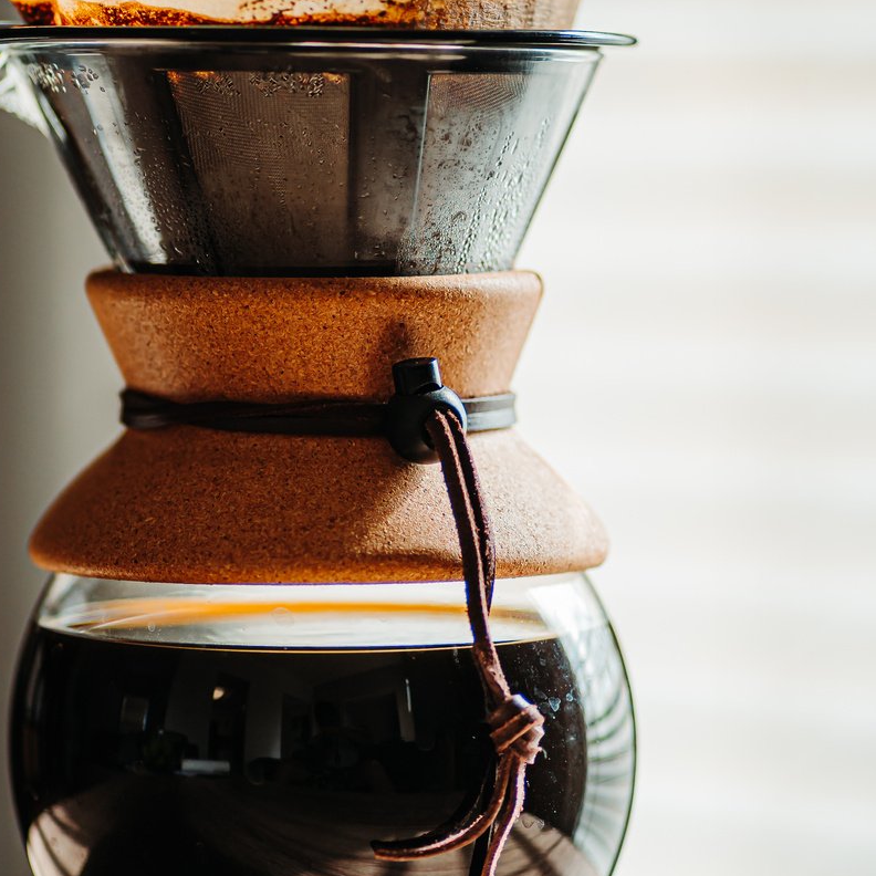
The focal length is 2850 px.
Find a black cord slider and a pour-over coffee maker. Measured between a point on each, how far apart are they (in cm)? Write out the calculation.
Black cord slider: at (417, 408), depth: about 56.7 cm
Pour-over coffee maker: at (312, 531), depth: about 56.4 cm
Gap across the image: about 3.2 cm
Depth gap = 56.7 - 56.4 = 0.3 cm
Distance = sqrt(gap across the image^2 + depth gap^2) = sqrt(3.2^2 + 0.3^2) = 3.2 cm
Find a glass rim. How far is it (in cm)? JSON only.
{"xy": [221, 41], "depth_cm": 55.0}
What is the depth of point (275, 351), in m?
0.57
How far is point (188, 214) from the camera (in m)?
0.58
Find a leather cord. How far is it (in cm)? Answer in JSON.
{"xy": [448, 445], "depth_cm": 55.8}
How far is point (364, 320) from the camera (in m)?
0.57
